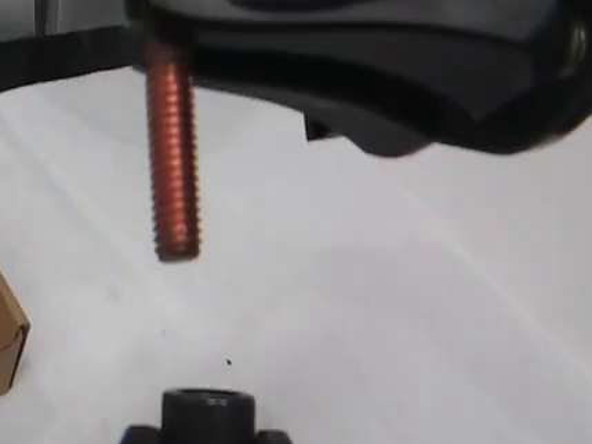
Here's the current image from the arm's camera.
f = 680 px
Give the true size of the copper bolt along its longest axis.
=> ~3.5 cm
How far into the scene is the black sleeve, counting from the camera?
=> ~11.3 cm
Tell me the distance from the viewpoint to the copper bolt.
=> ~10.8 cm
